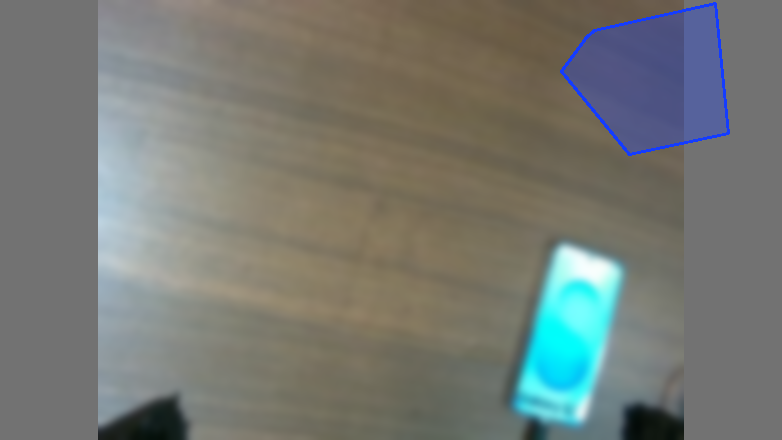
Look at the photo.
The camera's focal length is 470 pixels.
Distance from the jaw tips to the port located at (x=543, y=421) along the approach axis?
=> Roughly 22.3 cm ahead of the tips.
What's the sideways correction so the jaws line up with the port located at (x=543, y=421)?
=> It's 10.8 cm to the right.
